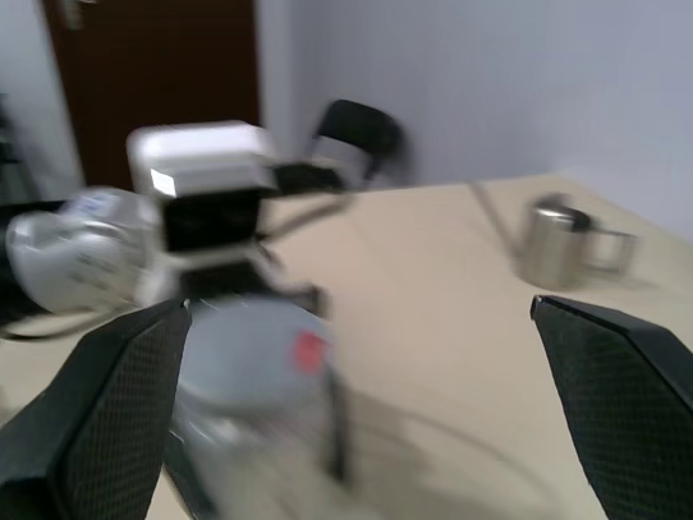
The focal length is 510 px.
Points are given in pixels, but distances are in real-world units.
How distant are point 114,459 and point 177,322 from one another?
0.033m

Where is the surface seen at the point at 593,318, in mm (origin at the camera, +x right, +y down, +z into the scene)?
(40, 10, 83)

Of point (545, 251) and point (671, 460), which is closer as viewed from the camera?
point (671, 460)

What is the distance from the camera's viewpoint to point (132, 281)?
28.9 cm

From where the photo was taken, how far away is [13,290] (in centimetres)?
27.2

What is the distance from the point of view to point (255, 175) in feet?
0.609

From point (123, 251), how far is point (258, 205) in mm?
125

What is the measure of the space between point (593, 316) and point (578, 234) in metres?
0.480

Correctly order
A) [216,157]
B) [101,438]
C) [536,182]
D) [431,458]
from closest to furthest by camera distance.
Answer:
1. [101,438]
2. [216,157]
3. [431,458]
4. [536,182]

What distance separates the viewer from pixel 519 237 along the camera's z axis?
65.5 centimetres

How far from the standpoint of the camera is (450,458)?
1.151ft

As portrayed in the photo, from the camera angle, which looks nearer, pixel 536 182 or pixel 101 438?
pixel 101 438

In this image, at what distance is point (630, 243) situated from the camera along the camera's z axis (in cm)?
54.3

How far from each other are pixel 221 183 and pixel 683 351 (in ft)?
0.481

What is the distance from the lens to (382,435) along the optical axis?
367 mm

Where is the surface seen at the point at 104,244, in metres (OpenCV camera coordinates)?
(-0.133, -0.009, 0.272)

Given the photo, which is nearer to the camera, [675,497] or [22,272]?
[675,497]

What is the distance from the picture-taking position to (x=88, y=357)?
2.71 inches

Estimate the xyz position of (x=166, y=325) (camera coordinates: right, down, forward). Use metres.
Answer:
(-0.031, 0.011, 0.087)

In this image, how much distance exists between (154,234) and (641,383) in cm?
17.9

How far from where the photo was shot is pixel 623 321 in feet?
0.262

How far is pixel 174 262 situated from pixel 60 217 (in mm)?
110

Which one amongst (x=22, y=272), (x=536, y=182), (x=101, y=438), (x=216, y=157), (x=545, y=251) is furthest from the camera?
(x=536, y=182)
